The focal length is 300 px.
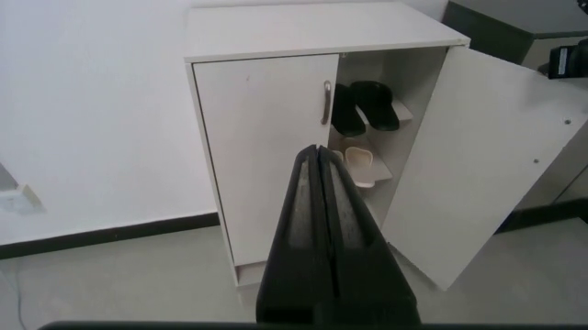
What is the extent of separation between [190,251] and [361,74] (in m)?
0.816

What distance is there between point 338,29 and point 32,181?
0.920 metres

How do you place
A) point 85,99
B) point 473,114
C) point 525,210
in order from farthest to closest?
point 525,210
point 85,99
point 473,114

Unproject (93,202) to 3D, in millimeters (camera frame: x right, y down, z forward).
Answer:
(-627, 107, 939)

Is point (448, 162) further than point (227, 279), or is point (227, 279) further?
point (227, 279)

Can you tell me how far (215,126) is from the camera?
525 millimetres

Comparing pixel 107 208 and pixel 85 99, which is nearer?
pixel 85 99

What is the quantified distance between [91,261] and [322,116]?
956mm

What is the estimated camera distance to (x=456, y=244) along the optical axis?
786 mm

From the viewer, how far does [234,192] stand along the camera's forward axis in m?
0.651

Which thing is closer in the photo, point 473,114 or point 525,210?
point 473,114

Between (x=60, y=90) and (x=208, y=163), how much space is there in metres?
0.443

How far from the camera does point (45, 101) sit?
0.709m

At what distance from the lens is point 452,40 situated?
21.30 inches

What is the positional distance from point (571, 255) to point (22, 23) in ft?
6.056

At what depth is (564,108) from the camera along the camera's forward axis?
1.621 feet

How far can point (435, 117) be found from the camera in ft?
2.222

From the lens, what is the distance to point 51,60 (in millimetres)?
655

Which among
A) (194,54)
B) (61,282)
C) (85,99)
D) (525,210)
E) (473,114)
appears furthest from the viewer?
(525,210)

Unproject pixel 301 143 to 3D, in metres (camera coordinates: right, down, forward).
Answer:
(0.020, -0.051, 0.611)

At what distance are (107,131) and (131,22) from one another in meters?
0.303

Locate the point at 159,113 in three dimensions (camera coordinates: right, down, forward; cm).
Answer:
(-35.1, -14.6, 79.1)

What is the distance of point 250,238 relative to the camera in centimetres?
78.5
